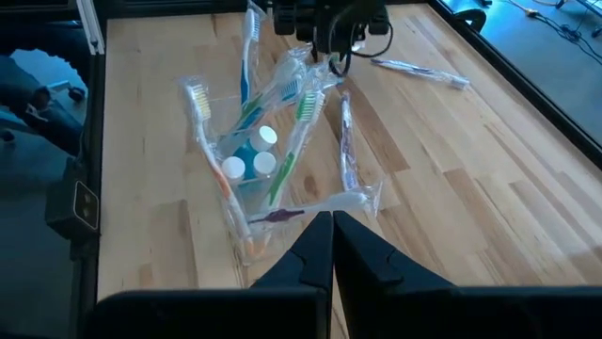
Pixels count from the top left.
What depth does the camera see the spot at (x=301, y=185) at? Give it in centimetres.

40.4 centimetres

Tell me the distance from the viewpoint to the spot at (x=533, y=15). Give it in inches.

108.7 inches

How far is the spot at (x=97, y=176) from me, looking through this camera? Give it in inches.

14.6 inches

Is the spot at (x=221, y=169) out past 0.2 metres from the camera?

yes

